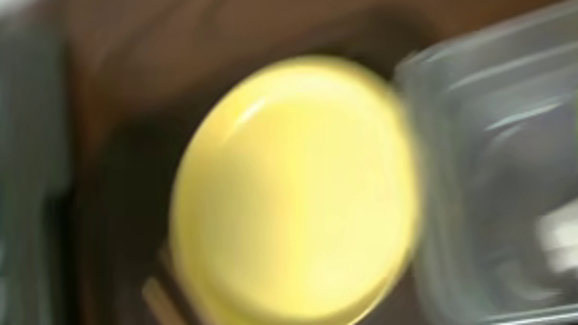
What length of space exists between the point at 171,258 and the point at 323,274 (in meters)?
0.13

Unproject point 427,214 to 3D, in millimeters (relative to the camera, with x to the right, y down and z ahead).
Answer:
(63, 24, 280)

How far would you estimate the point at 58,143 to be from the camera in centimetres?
55.1

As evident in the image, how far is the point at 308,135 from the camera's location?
0.43 metres

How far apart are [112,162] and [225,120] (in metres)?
0.12

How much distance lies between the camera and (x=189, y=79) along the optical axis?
0.50m

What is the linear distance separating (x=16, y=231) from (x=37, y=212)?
0.03 meters

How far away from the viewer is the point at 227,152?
1.508ft

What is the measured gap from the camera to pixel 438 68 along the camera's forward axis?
295 millimetres

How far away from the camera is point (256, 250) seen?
43.3 centimetres

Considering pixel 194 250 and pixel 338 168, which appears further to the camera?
pixel 194 250

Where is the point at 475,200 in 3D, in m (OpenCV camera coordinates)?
(0.108, 0.022, 0.352)

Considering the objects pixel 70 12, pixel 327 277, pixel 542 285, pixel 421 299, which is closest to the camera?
pixel 542 285

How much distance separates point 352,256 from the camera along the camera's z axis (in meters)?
0.39

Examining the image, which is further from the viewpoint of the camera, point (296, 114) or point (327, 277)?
point (296, 114)

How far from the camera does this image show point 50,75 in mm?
568

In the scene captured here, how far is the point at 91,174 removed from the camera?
1.752ft

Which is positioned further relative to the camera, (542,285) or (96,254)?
(96,254)

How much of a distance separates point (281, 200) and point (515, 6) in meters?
0.20

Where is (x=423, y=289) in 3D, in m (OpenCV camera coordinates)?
(0.081, 0.076, 0.367)

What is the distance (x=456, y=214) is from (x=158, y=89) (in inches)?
11.79

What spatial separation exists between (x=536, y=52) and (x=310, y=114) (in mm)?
176

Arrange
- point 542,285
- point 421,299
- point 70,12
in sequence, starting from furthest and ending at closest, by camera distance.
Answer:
point 70,12
point 421,299
point 542,285
